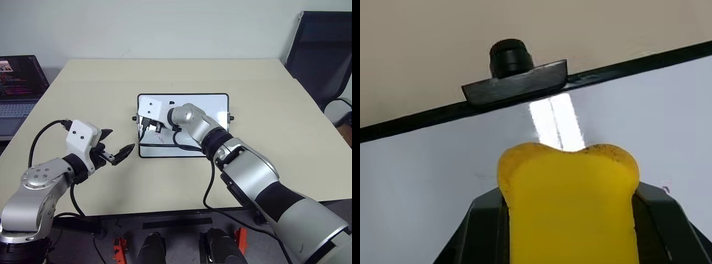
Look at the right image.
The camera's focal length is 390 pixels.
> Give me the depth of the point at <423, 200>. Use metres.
0.106
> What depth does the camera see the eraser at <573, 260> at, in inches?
2.9
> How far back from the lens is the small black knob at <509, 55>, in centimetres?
11.5
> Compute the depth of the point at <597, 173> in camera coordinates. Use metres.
0.082
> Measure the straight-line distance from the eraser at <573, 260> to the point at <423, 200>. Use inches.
2.0
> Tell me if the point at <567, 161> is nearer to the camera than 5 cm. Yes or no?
no
